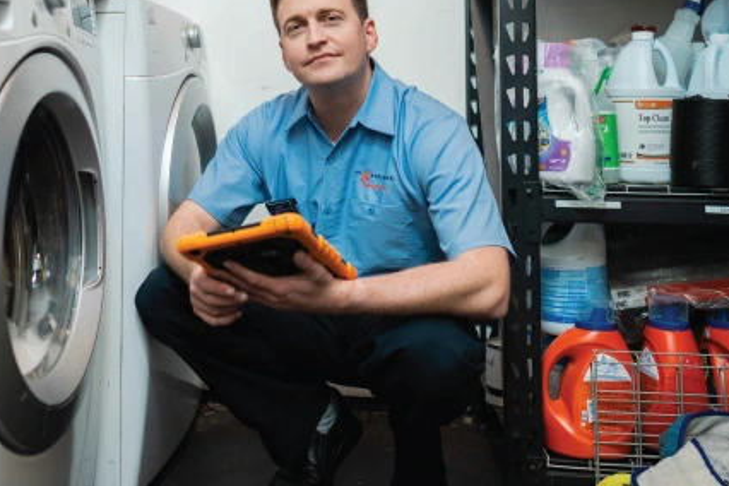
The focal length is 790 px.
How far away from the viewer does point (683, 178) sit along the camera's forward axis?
1.45m

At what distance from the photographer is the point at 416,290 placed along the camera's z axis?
4.01ft

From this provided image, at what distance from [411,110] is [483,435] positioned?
828 mm

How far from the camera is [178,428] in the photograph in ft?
5.41

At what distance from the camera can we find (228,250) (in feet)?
3.41

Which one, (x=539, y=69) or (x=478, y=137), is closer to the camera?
(x=539, y=69)

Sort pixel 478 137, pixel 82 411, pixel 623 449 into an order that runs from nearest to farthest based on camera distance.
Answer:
pixel 82 411
pixel 623 449
pixel 478 137

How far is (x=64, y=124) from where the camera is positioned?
1187mm

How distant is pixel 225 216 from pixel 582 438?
78cm

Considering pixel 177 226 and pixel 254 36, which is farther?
pixel 254 36

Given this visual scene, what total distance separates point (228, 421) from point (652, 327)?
981 mm

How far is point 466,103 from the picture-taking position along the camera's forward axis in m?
1.98

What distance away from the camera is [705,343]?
1631mm

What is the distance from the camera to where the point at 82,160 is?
1264 millimetres

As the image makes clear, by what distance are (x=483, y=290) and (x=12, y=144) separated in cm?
71

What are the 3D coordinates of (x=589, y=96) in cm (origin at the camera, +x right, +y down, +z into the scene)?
(43, -28, 151)

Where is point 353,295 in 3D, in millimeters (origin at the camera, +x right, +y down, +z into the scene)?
(-17, 78, 1173)

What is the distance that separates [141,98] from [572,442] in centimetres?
101

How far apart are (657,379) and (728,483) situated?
0.33 metres

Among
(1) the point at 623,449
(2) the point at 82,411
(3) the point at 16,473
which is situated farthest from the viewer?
(1) the point at 623,449

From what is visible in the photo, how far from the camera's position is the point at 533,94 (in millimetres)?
1384

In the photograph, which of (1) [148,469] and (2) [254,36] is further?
(2) [254,36]

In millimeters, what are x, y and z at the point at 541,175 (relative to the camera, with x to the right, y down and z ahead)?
(325, -124, 1466)
